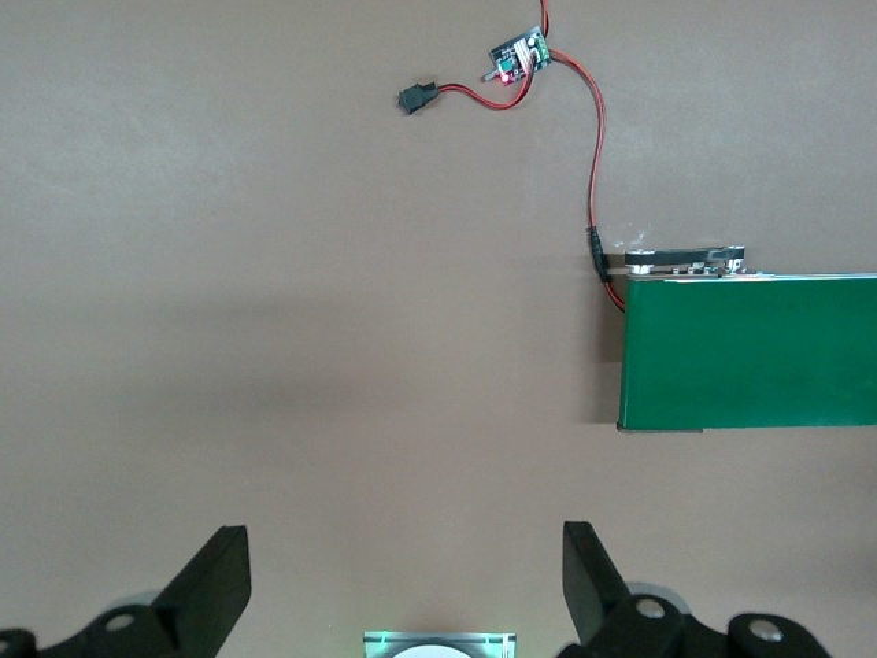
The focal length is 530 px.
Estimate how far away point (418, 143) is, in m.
0.532
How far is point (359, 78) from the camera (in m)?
0.518
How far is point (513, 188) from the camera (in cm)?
54.0
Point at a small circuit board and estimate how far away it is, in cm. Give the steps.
Position in the image: (513, 55)
Edges: (489, 72), (546, 43)
Span in the image = √((546 − 489)² + (72 − 43)²) = 64 px
True span ≈ 5.9 cm
Distance from the camera = focal length × true span / span in the image = 530 × 5.9 / 64 = 48.9 cm
